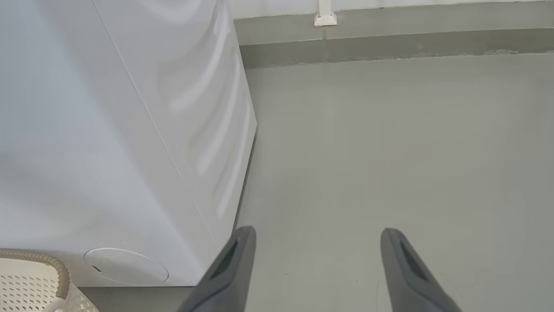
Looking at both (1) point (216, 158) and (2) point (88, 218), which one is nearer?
(2) point (88, 218)

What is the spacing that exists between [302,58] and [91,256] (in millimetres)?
683

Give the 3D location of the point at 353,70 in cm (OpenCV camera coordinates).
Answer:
(20.8, -22.8, 84.3)

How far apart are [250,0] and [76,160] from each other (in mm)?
839

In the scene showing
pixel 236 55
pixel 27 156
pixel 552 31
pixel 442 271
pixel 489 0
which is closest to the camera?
pixel 27 156

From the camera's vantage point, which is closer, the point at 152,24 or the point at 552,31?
the point at 152,24

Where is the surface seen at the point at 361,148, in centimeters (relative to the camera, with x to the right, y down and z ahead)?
(16.9, -1.5, 61.2)

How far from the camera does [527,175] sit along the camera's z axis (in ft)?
1.602

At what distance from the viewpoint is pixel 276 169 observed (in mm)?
608

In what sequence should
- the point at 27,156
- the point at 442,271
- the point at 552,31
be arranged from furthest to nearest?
the point at 552,31
the point at 442,271
the point at 27,156

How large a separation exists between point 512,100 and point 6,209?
0.871m

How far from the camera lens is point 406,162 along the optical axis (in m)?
0.560

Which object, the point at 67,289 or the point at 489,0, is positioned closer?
the point at 67,289

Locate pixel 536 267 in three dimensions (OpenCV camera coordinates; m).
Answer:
(0.352, 0.149, 0.372)

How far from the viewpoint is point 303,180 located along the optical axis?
57.5 cm

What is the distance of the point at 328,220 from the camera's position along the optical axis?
497 mm

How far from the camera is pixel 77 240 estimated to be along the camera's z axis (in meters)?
0.371

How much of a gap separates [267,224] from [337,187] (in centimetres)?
14.1

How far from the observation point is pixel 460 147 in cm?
56.3

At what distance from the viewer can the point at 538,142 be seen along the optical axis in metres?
0.538

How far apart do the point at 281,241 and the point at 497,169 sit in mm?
396

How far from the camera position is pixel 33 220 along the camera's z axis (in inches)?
13.85

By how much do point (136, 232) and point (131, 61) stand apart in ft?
0.583
